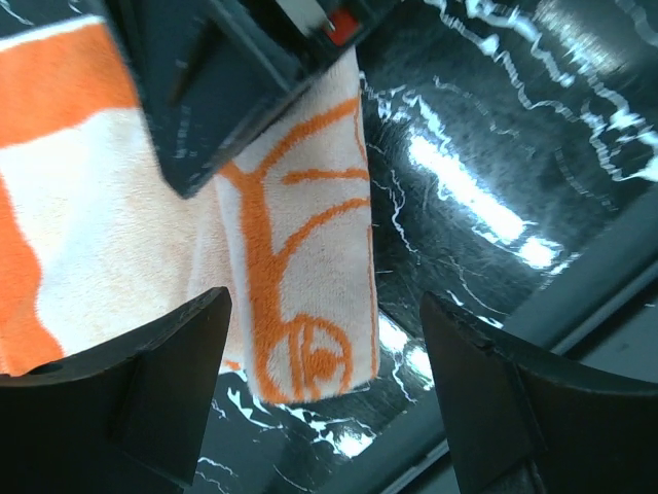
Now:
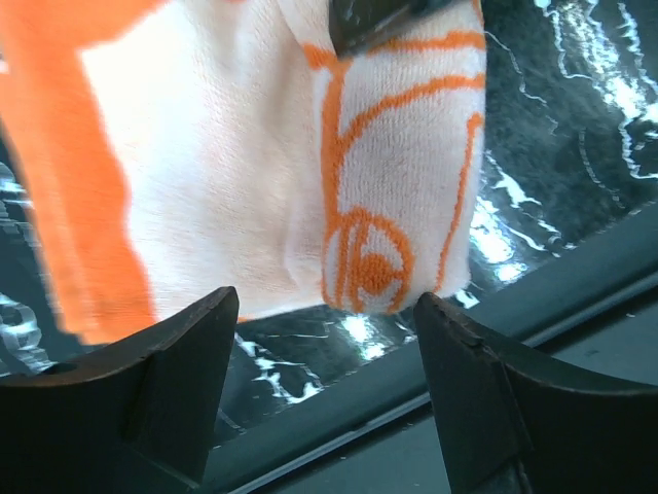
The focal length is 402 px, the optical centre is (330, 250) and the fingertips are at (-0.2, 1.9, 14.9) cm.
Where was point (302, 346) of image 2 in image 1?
[348, 402]
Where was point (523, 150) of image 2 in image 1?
[508, 181]
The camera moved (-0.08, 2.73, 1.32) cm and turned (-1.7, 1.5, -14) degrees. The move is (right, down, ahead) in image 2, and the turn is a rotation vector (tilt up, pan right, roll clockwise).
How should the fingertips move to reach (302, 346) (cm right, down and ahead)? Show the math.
In image 1: (348, 402)
Lens distortion: small
Corrected for the turn = (348, 402) rotated by (1.7, -1.5, 14) degrees = (302, 387)
Shift in y = 387 − 346 = 41 px
Pixels from centre = 387 − 250 = 137 px
Depth = (focal length × move down − pixels from centre × move ahead) ÷ shift = (402 × 2.73 − 137 × 1.32) ÷ 41 = (1097.46 − 180.84) ÷ 41 = 916.62 ÷ 41 = 22.4 cm
Right of the camera = (x − centre x) × depth ÷ focal length = (302 − 330) × 22.4 ÷ 402 = -1.6 cm
Down from the camera = (y − centre y) × depth ÷ focal length = (346 − 250) × 22.4 ÷ 402 = 5.3 cm
Offset = (right, down, depth) − fingertips = (-1.6, 5.3, 22.4) − (-0.2, 1.9, 14.9) = (-1.4, 3.4, 7.5) cm
Between the fingers? no
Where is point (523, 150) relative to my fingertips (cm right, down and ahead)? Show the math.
In image 1: (508, 181)
Lens distortion: small
Corrected for the turn = (508, 181) rotated by (1.7, -1.5, 14) degrees = (509, 213)
Shift in y = 213 − 150 = 63 px
Pixels from centre = 213 − 250 = -37 px
Depth = (focal length × move down − pixels from centre × move ahead) ÷ shift = (402 × 2.73 − (-37) × 1.32) ÷ 63 = (1097.46 − (-48.84)) ÷ 63 = 1146.3 ÷ 63 = 18.2 cm
Right of the camera = (x − centre x) × depth ÷ focal length = (523 − 330) × 18.2 ÷ 402 = 8.7 cm
Down from the camera = (y − centre y) × depth ÷ focal length = (150 − 250) × 18.2 ÷ 402 = -4.5 cm
Offset = (right, down, depth) − fingertips = (8.7, -4.5, 18.2) − (-0.2, 1.9, 14.9) = (8.9, -6.4, 3.3) cm
Between the fingers? no
